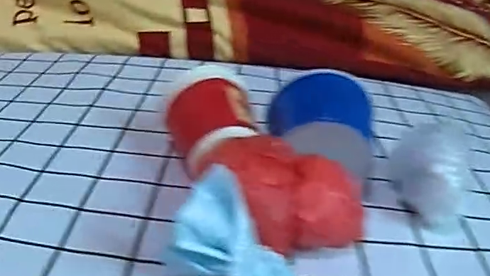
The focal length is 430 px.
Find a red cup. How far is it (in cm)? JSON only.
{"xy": [207, 99], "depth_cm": 29.6}
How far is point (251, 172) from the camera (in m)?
0.237
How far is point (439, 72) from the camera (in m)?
0.541
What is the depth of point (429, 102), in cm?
49.1
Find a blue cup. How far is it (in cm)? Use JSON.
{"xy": [321, 112], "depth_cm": 26.8}
